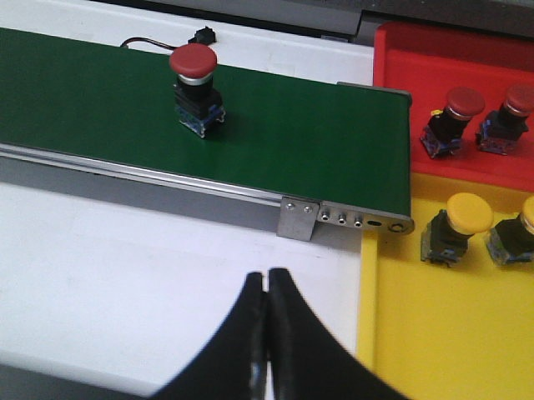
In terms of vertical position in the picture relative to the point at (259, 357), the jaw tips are further up.
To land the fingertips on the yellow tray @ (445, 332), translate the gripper 15.2 centimeters right, 16.9 centimeters down and 19.4 centimeters forward.
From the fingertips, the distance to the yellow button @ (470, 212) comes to 27.6 centimeters.
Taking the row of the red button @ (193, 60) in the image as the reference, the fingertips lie below it.
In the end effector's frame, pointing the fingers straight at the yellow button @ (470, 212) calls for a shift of 16.3 centimeters right and 6.5 centimeters down.
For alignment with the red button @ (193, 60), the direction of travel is left.
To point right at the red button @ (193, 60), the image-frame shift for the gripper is up.
